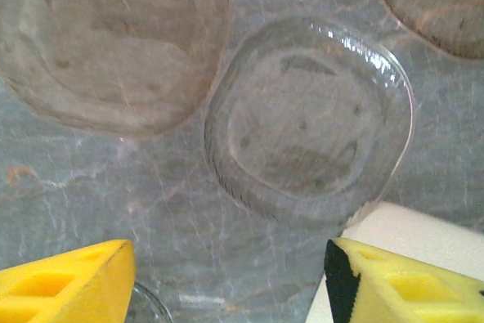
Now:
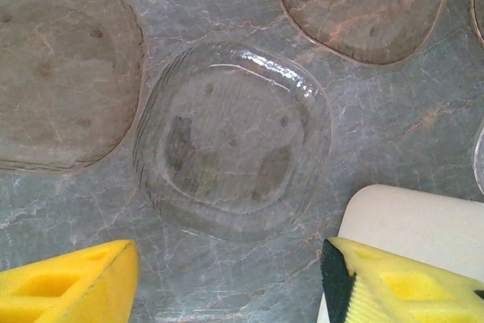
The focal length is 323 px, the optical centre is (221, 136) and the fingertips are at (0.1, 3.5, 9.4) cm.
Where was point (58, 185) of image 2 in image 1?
[120, 149]
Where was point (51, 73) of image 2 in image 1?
[125, 31]
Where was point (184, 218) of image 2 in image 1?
[245, 198]
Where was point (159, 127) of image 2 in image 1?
[231, 101]
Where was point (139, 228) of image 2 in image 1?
[197, 204]
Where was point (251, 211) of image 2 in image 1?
[313, 199]
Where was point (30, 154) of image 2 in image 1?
[96, 114]
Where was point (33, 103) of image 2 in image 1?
[103, 61]
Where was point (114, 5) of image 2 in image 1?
out of view
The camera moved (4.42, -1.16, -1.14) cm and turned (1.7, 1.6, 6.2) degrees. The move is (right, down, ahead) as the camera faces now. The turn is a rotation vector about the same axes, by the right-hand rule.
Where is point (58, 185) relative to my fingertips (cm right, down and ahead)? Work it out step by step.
Match in image 1: (120, 149)
Lens distortion: small
Corrected for the turn = (120, 149) rotated by (-1.7, -1.6, -6.2) degrees = (112, 170)
Disparity in x = 112 - 58 = 54 px
Pixels from centre = 112 - 221 = -109 px
Depth = (focal length * move right - pixels from centre * move ahead) / disparity = (323 * 4.42 - (-109) * (-1.14)) / 54 = (1427.66 - 124.26) / 54 = 1303.4 / 54 = 24.1 cm
Right of the camera = (x - centre x) * depth / focal length = (58 - 221) * 24.1 / 323 = -12.2 cm
Down from the camera = (y - centre y) * depth / focal length = (185 - 136) * 24.1 / 323 = 3.7 cm
From the fingertips = (right, down, depth) - fingertips = (-12.2, 3.7, 24.1) - (0.1, 3.5, 9.4) = (-12.3, 0.2, 14.7) cm
Would closing now pinch that exact spot? no
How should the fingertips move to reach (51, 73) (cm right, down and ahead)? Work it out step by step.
Match in image 1: (125, 31)
Lens distortion: small
Corrected for the turn = (125, 31) rotated by (-1.7, -1.6, -6.2) degrees = (106, 52)
Disparity in x = 106 - 51 = 55 px
Pixels from centre = 106 - 221 = -115 px
Depth = (focal length * move right - pixels from centre * move ahead) / disparity = (323 * 4.42 - (-115) * (-1.14)) / 55 = (1427.66 - 131.1) / 55 = 1296.56 / 55 = 23.6 cm
Right of the camera = (x - centre x) * depth / focal length = (51 - 221) * 23.6 / 323 = -12.4 cm
Down from the camera = (y - centre y) * depth / focal length = (73 - 136) * 23.6 / 323 = -4.6 cm
From the fingertips = (right, down, depth) - fingertips = (-12.4, -4.6, 23.6) - (0.1, 3.5, 9.4) = (-12.5, -8.1, 14.2) cm
Would closing now pinch that exact spot? no
